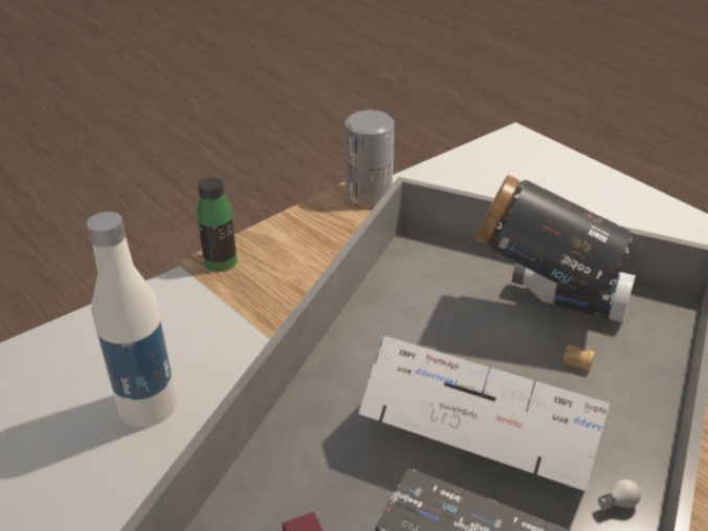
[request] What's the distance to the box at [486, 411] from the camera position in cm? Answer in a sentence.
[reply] I'd say 71.1 cm.
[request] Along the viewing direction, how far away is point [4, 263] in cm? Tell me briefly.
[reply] Roughly 251.2 cm.
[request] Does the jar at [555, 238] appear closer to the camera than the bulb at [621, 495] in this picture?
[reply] no
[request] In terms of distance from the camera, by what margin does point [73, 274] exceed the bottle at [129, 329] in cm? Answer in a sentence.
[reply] It's 174.3 cm farther away.
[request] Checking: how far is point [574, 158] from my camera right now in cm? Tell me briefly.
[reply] About 122.5 cm.
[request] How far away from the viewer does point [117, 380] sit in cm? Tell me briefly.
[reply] Depth: 76.6 cm.
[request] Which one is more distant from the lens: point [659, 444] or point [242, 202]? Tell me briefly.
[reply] Probably point [242, 202].
